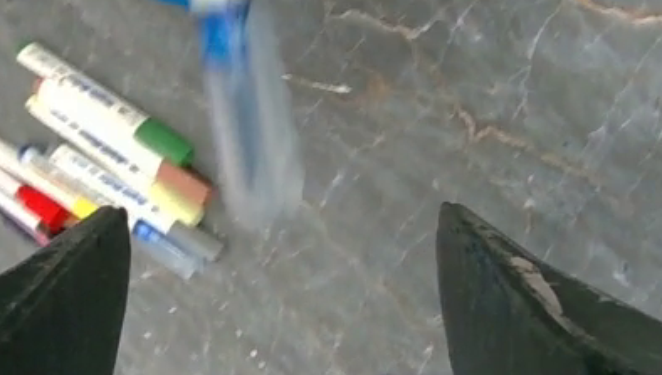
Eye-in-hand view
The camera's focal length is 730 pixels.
[request] Give me the depth of the surface at (568, 59). I need it in inches. Leave out the unit.
[reply] 10.5
[request] Is it the surface at (535, 195) or the surface at (195, 116) that's closer to the camera?
[reply] surface at (535, 195)
[request] Any idea how far the surface at (195, 116) is from the surface at (76, 355)? I need it in inches. Leave out the unit.
[reply] 10.0
